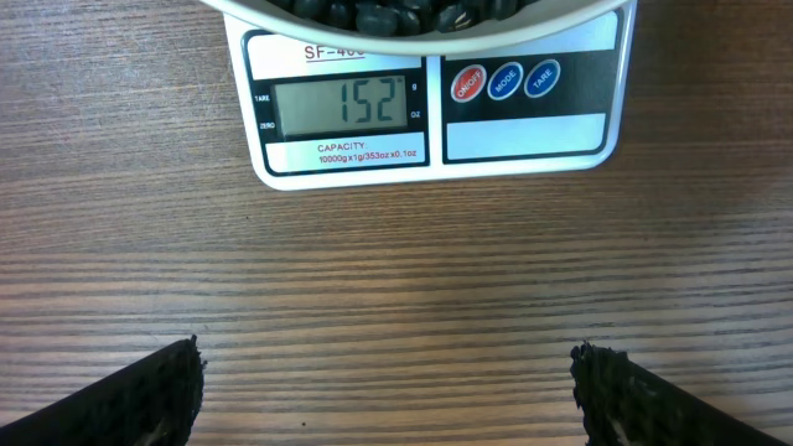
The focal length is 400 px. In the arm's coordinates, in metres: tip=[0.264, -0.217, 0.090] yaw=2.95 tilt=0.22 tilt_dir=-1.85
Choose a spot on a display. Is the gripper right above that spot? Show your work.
Display: pixel (348, 104)
Where the gripper would land: (391, 244)
Offset right in the image ~ -0.016 m
Offset up in the image ~ 0.064 m
Image right, in the arm's axes = (cos(yaw), sin(yaw)) = (cos(2.95), sin(2.95)) = (-0.982, 0.190)
Image up, in the arm's axes = (-sin(yaw), cos(yaw)) = (-0.190, -0.982)
Move = offset right * image right + offset up * image up = -0.016 * (-0.982, 0.190) + 0.064 * (-0.190, -0.982) = (0.004, -0.066) m
New position = tip + move = (0.264, -0.217) + (0.004, -0.066) = (0.268, -0.283) m
Length of the move = sqrt(0.004**2 + (-0.066)**2) = 0.066 m
Lined up (within 0.02 m)? 0.066 >= 0.02, so no
